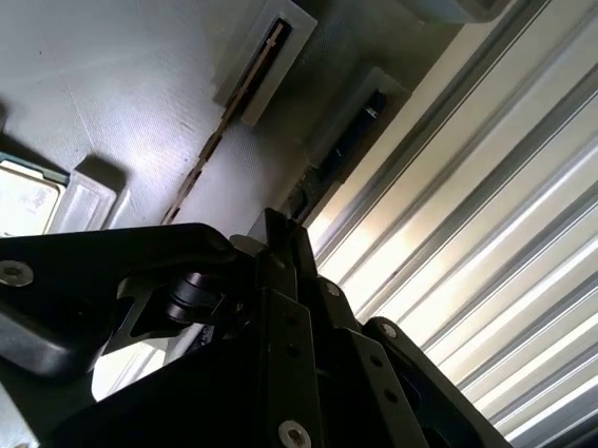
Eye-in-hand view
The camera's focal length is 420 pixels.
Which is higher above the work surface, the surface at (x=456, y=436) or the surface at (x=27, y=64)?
the surface at (x=456, y=436)
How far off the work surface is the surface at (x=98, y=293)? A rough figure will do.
~0.09 m
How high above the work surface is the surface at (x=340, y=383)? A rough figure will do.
~0.10 m
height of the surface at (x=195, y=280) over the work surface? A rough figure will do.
~0.07 m
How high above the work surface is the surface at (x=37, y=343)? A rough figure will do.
~0.11 m
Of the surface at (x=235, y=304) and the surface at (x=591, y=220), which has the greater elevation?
the surface at (x=235, y=304)
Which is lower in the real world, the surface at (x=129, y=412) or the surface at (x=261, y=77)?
the surface at (x=261, y=77)
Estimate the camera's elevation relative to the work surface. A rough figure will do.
~0.16 m
